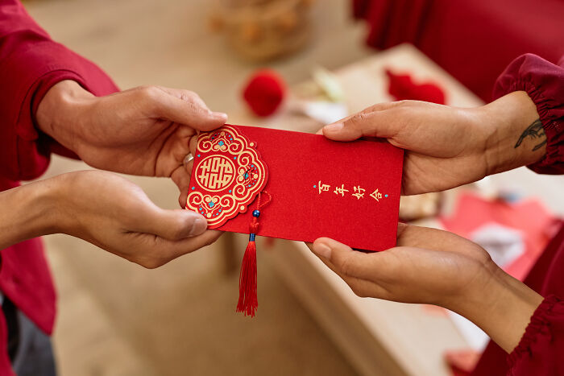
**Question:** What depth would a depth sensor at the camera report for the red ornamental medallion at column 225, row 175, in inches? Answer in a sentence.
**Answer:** The range from the camera to the red ornamental medallion at column 225, row 175 is 25.1 in.

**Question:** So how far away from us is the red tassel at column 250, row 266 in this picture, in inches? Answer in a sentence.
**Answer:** The red tassel at column 250, row 266 appears at a camera distance of 24.9 in.

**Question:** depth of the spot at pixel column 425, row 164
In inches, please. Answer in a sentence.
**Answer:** From the viewpoint of this photo, the spot at pixel column 425, row 164 is 25.8 in away.

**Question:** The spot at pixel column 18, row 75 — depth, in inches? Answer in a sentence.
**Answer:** Measured from the camera, the spot at pixel column 18, row 75 is 25.3 in away.

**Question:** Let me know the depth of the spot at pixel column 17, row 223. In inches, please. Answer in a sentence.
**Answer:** As far as I can tell, the spot at pixel column 17, row 223 is 22.7 in from the camera.

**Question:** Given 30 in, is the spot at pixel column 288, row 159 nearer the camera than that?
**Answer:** yes

